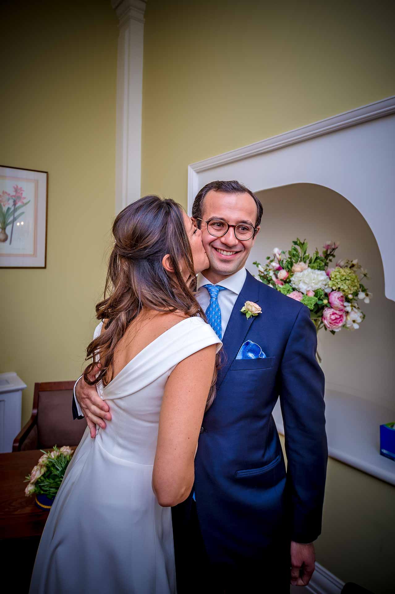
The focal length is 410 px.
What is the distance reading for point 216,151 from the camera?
276 cm

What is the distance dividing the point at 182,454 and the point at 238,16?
2.63 meters

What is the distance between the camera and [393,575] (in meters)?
1.99

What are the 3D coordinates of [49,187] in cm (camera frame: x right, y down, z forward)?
(-124, -92, 346)

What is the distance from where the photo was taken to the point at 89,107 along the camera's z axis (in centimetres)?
358

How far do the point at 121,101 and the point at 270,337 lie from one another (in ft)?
9.74

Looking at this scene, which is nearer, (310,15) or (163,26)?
(310,15)

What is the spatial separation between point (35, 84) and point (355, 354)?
127 inches

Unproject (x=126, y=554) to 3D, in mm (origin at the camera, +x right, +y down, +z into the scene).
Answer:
(-199, 723, 1155)

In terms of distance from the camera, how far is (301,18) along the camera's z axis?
83.9 inches

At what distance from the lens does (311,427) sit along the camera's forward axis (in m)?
1.45

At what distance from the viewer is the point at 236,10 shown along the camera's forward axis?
8.38 feet

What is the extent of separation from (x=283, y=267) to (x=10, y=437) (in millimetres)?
2451

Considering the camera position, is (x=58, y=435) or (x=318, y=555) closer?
(x=318, y=555)

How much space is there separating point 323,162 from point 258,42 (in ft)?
3.08

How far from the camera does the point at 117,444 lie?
4.03ft

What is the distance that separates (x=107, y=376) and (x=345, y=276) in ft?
4.74

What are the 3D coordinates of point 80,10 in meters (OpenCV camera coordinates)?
(-0.99, -2.43, 3.48)

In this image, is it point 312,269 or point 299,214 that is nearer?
point 312,269

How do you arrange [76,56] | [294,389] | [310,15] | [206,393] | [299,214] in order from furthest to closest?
[76,56] > [299,214] > [310,15] > [294,389] > [206,393]

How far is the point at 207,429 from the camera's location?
1.43 m

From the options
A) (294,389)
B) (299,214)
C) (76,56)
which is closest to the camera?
(294,389)

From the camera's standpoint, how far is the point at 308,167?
6.92 ft
